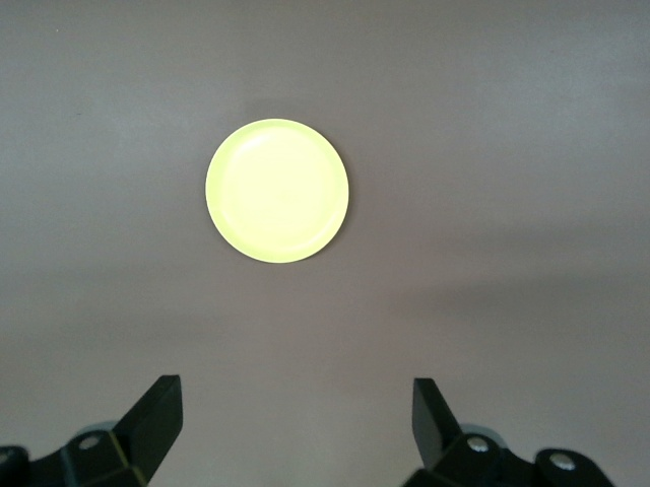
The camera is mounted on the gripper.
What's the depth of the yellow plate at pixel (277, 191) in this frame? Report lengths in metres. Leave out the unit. 0.519
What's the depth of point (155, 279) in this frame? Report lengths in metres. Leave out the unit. 0.558
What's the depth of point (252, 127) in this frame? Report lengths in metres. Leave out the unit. 0.496
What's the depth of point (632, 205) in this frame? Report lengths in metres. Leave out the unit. 0.510
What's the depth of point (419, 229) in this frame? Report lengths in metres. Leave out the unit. 0.528
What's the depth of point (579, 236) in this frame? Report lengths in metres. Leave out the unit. 0.521
